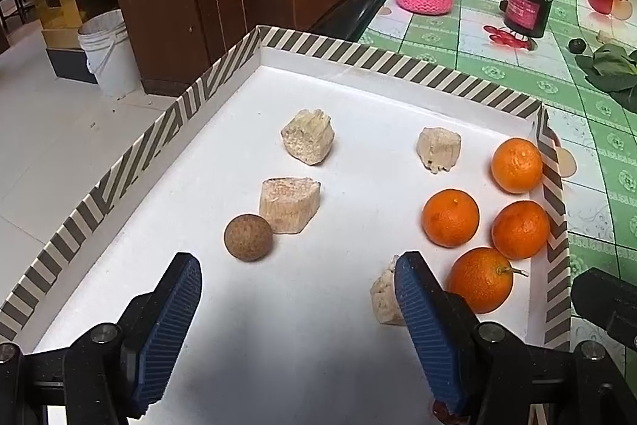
Input: How wide must the gripper open to fit around the brown ball?
Output: roughly 2.3 centimetres
Input: Where along the depth axis is the brown ball, counting from the camera?
Output: roughly 16.8 centimetres
